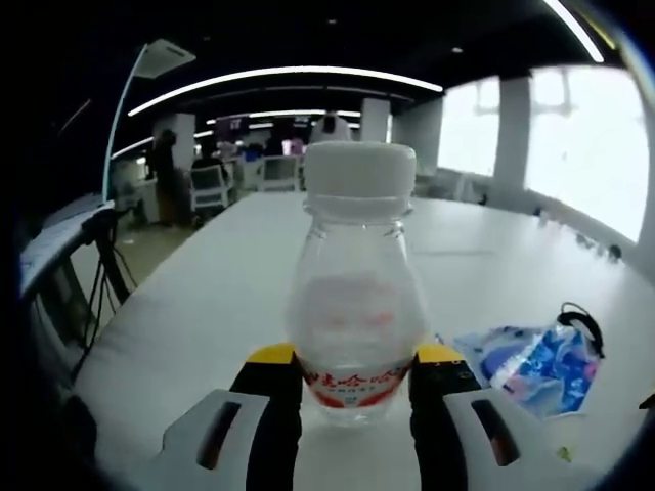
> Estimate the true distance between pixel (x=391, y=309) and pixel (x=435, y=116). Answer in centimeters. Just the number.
515.8
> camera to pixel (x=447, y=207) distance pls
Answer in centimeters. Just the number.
89.2
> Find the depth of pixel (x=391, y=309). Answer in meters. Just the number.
0.072
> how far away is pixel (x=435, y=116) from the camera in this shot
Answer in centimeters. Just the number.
383.3
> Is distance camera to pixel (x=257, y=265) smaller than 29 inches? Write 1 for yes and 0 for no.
1
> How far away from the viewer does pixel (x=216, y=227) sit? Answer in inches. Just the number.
19.3
